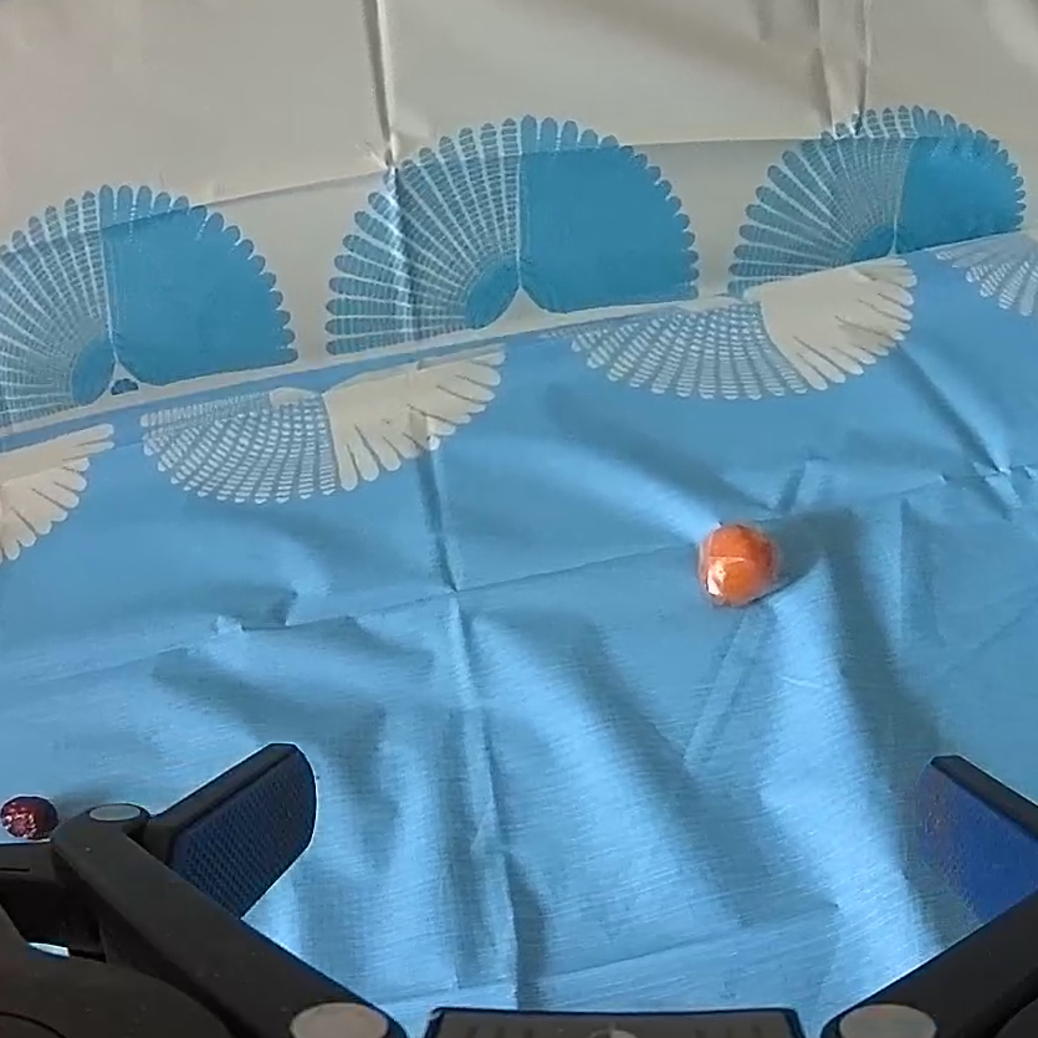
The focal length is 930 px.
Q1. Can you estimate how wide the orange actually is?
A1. About 39 mm.

